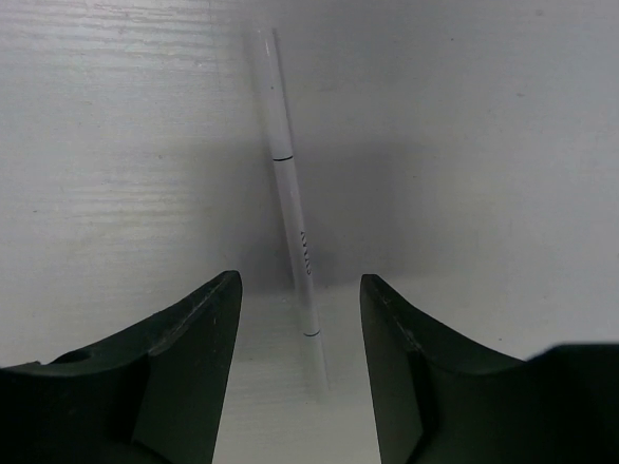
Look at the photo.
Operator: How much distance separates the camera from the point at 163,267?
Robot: 0.151 m
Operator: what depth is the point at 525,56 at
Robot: 0.133 m
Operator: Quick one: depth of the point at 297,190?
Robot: 0.144 m
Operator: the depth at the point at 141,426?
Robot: 0.066 m
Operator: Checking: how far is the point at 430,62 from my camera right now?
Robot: 0.131 m
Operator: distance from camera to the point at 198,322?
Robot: 0.097 m
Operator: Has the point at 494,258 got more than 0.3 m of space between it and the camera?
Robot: no
